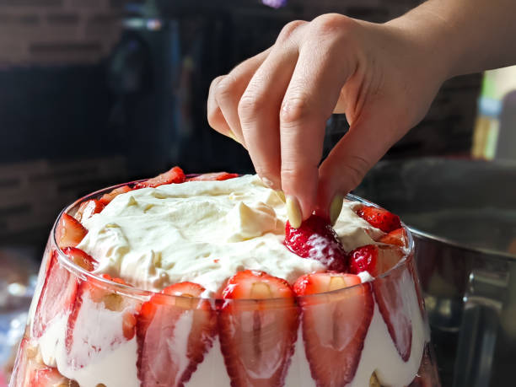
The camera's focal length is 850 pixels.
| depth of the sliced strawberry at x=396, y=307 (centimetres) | 38.5 |
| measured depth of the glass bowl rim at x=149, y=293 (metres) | 0.355 |
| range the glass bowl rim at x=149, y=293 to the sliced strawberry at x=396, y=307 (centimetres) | 11.2 |
